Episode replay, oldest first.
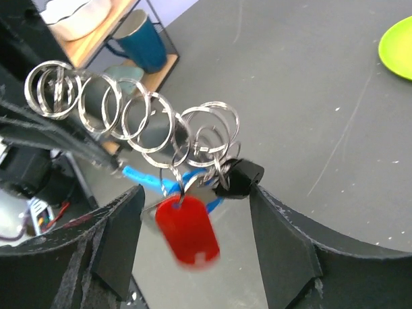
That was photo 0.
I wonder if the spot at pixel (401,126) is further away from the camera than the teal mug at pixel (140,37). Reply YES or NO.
NO

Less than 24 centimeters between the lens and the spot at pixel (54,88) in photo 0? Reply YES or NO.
YES

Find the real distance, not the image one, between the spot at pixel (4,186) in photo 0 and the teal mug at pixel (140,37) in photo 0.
~35.1 centimeters

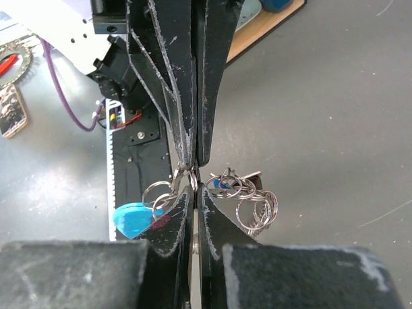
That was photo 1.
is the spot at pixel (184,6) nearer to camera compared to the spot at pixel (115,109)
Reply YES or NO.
YES

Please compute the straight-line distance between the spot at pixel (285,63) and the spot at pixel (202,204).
~45.4 centimeters

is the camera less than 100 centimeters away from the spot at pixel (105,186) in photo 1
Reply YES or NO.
YES

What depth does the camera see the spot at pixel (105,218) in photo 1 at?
~48.1 centimeters

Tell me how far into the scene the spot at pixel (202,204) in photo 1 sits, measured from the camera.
~11.5 centimeters

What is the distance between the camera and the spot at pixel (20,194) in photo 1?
~55.3 centimeters

